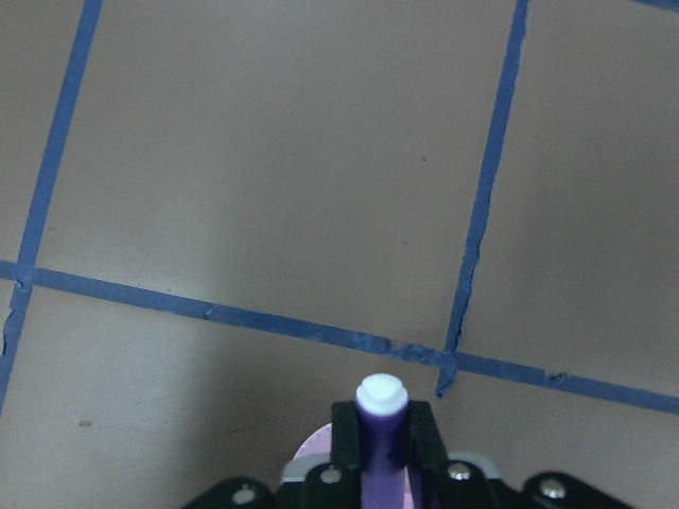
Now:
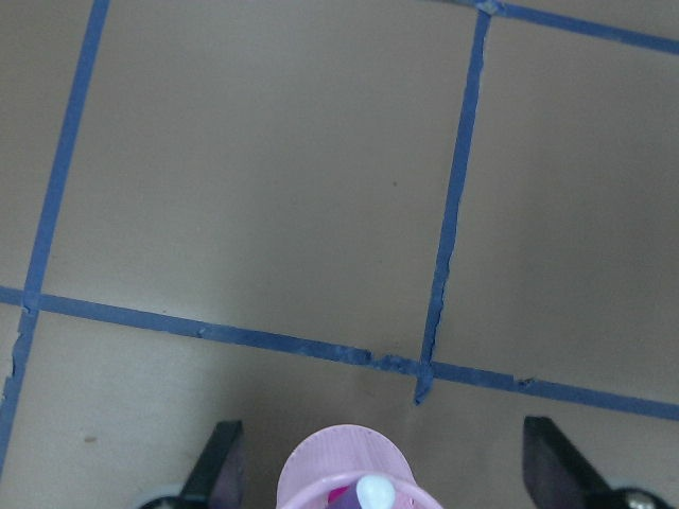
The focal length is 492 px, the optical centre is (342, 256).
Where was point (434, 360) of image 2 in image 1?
[459, 350]
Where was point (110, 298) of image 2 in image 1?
[110, 273]
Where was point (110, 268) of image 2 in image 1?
[111, 241]
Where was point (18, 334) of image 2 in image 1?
[10, 310]
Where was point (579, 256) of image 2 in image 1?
[620, 242]
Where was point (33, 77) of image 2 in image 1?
[30, 30]
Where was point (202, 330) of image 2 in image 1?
[208, 311]
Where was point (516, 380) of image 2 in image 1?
[547, 374]
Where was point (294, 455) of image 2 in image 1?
[304, 448]
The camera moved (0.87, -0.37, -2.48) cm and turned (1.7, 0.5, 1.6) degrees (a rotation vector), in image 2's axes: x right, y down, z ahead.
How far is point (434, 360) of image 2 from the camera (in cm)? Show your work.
In image 1: (459, 350)
Lens distortion: small
With the camera's turn undone = (459, 350) rotated by (-1.7, -0.5, -1.6) degrees = (458, 362)
Disparity in x = 458 - 434 = 24 px
Pixels from centre = 458 - 342 = 116 px
Depth = (focal length * move right - pixels from centre * move ahead) / disparity = (492 * 0.87 - 116 * (-2.48)) / 24 = (428.04 - (-287.68)) / 24 = 715.72 / 24 = 29.8 cm
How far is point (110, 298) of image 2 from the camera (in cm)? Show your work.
In image 1: (110, 273)
Lens distortion: small
With the camera's turn undone = (110, 273) rotated by (-1.7, -0.5, -1.6) degrees = (105, 294)
Disparity in x = 105 - 110 = -5 px, too small to triangulate
Depth by eye: about 29.8 cm
